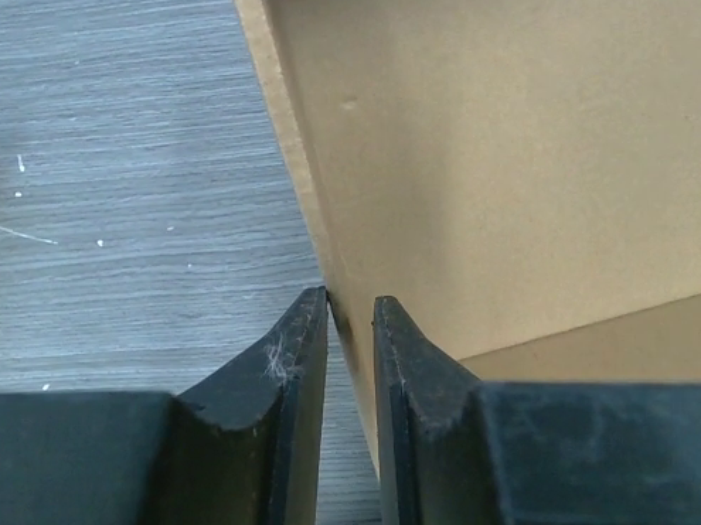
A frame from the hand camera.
which one is more distant the point at [398, 357] or the point at [562, 303]
Answer: point at [562, 303]
Is it the case that the point at [486, 215] is closer to the camera than the point at [44, 128]? Reply YES or NO.
Answer: YES
Depth estimate for the point at [448, 293], please. (Unit: millimeters) Digits only.
Answer: 216
From this vantage point, how far off is the point at [308, 462]? (Unit: millimeters) Digits only.
Answer: 94
Along the viewing direction, how far away is the point at [435, 412]? (Unit: millimeters) Digits only.
Answer: 73
Find the distance between the point at [562, 303] and the point at [398, 357]. (Unit: millimeters) Digits only.
Answer: 148
Please estimate how far the point at [308, 462] lies from the point at [448, 293]. (Unit: millimeters) Digits only.
Answer: 131
